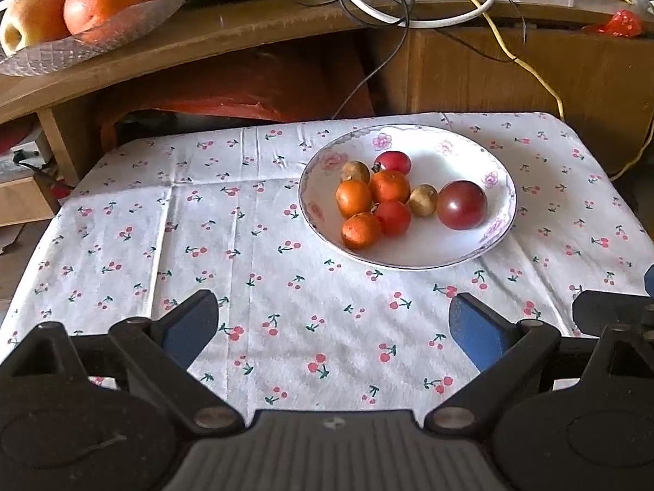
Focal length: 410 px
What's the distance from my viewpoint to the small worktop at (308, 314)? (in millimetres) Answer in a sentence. The small worktop at (308, 314) sits 279 mm from the camera.
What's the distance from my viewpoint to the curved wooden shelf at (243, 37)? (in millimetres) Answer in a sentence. The curved wooden shelf at (243, 37) sits 341 mm from the camera.
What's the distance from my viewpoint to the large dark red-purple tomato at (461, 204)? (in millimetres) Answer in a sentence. The large dark red-purple tomato at (461, 204) sits 301 mm from the camera.
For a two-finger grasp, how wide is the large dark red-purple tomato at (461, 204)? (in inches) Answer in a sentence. The estimated width of the large dark red-purple tomato at (461, 204) is 1.6 in.
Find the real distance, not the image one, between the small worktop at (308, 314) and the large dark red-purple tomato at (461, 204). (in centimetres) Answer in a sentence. The distance from the small worktop at (308, 314) to the large dark red-purple tomato at (461, 204) is 14.1 cm.
